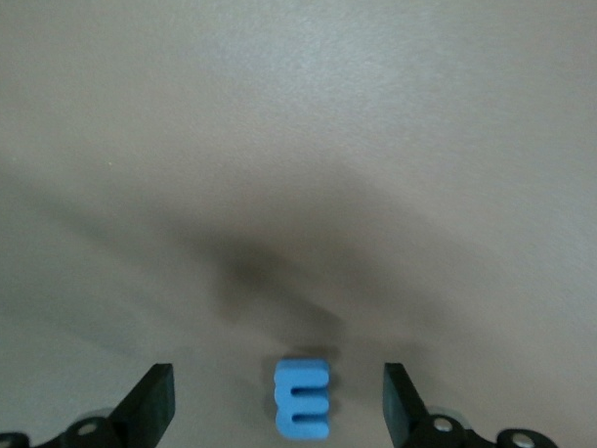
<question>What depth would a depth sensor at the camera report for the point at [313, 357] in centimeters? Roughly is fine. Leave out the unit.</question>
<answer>17</answer>
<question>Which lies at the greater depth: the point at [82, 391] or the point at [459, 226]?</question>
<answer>point at [82, 391]</answer>
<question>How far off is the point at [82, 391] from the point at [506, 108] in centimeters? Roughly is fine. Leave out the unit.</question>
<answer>22</answer>
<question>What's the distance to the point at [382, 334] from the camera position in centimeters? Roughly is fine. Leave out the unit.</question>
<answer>17</answer>
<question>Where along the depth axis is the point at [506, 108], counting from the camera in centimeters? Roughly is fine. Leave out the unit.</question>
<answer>14</answer>
